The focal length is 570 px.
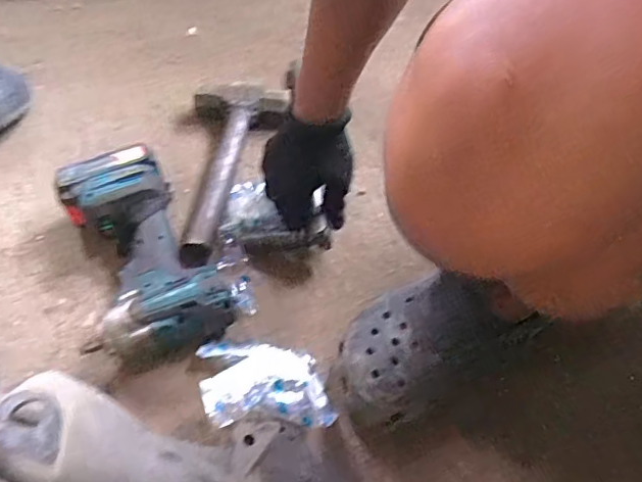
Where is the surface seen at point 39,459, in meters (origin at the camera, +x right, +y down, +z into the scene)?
(-0.141, 0.109, 0.282)

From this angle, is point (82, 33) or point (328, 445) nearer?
point (328, 445)

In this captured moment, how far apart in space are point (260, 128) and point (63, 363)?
1.196 ft

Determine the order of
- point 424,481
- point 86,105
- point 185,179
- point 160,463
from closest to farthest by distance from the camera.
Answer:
point 160,463, point 424,481, point 185,179, point 86,105

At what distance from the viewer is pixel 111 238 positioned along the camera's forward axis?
2.077ft

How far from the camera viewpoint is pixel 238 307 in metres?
0.589

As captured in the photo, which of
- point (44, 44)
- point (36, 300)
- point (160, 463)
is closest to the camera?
point (160, 463)

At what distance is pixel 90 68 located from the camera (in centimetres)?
83.4

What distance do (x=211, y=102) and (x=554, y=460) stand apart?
22.28 inches

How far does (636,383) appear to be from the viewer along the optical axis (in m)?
0.522

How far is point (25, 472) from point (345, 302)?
36.8 cm

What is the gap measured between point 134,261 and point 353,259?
0.764ft

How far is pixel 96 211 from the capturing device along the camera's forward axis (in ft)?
1.953

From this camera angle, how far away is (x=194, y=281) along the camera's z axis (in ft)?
1.806

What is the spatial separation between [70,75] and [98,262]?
0.354 meters

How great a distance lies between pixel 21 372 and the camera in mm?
551

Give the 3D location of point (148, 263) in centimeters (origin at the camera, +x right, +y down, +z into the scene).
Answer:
(-17.4, 2.3, 57.0)

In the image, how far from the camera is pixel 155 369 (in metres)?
0.549

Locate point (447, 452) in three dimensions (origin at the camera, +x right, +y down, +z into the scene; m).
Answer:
(0.113, 0.189, 0.513)

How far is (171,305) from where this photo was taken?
0.529 m

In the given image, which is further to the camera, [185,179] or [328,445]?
[185,179]

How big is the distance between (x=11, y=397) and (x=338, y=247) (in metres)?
0.396

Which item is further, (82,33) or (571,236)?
(82,33)
